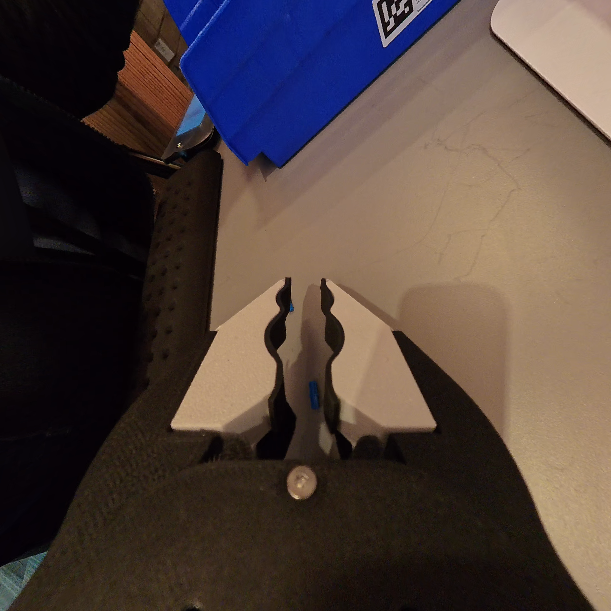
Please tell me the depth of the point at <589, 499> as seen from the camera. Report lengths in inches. 3.6 in
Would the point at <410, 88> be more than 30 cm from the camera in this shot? no
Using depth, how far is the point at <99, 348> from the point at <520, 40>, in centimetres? 37.7 cm
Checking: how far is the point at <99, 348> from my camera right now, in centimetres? 23.4 cm
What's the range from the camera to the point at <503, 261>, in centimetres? 12.5 cm
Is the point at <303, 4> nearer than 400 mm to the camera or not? yes
